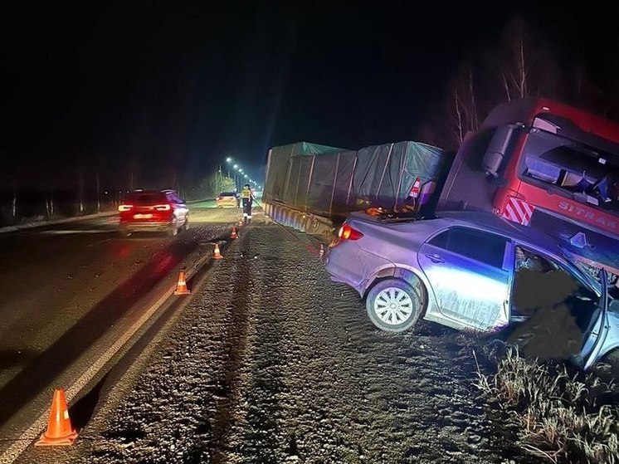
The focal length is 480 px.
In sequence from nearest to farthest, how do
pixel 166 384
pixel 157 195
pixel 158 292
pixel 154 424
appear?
pixel 154 424 < pixel 166 384 < pixel 158 292 < pixel 157 195

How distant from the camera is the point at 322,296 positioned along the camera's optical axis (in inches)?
314

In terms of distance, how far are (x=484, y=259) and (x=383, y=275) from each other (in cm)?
125

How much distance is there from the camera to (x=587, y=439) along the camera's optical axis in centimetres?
355

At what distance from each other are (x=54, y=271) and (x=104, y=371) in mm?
6226

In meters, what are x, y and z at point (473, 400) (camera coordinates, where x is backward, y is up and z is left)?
(-4.36, -1.54, -1.50)

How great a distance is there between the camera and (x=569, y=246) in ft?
23.9

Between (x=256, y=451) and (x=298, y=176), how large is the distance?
1584 cm

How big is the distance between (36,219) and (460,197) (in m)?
22.9

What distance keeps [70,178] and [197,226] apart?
21437mm

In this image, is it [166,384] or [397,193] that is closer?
[166,384]

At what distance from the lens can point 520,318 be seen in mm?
6000

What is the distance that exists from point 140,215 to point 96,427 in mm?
12251

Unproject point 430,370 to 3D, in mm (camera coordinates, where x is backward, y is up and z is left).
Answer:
(-5012, -1462, -1273)

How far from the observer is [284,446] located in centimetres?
352

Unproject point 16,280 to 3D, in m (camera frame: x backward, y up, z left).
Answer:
(-9.11, -0.92, 5.62)

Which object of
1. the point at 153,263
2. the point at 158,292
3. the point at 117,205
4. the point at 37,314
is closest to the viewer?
the point at 37,314

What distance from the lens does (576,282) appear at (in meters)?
5.67

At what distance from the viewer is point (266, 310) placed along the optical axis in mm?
7023

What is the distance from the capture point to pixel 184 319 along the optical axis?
6555 mm

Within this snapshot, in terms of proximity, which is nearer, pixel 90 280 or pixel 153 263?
pixel 90 280

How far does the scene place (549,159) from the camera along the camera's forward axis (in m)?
8.32

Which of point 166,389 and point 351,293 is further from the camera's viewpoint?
point 351,293
